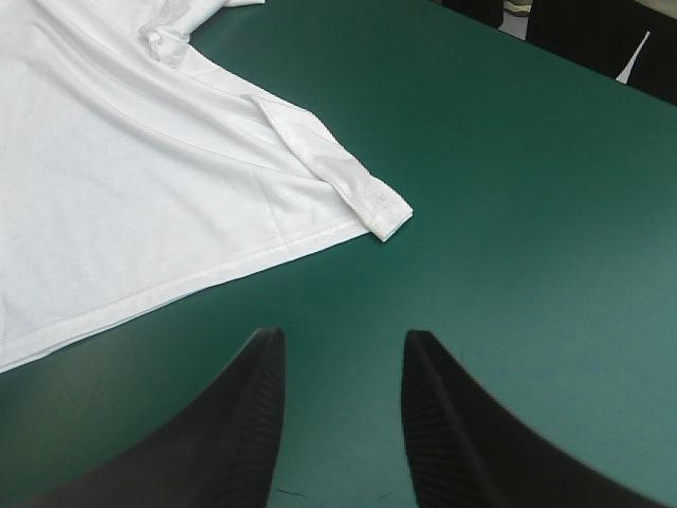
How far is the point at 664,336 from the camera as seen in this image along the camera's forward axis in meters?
0.419

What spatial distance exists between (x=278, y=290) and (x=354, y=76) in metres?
0.281

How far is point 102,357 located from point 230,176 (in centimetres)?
19.8

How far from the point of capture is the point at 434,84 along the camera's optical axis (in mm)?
589

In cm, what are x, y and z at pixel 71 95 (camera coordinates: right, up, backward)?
(-29.3, 14.7, -58.0)

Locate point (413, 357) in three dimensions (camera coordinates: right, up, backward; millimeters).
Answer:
(15, -26, -106)

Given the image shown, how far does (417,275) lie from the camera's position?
0.453m

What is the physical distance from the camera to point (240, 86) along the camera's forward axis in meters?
0.586

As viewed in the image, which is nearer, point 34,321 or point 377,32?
point 34,321

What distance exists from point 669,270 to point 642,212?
0.061 metres

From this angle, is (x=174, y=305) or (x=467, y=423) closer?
(x=467, y=423)

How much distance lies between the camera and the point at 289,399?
15.65 inches

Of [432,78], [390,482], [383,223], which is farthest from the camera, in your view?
[432,78]

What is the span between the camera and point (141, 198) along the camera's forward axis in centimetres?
50.4

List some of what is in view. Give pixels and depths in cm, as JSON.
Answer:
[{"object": "hemmed cuff", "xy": [365, 202], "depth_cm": 48.8}]

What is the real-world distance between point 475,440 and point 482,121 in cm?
51.9

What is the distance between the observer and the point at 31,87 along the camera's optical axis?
1.932 ft

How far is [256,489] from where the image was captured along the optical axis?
0.305 feet
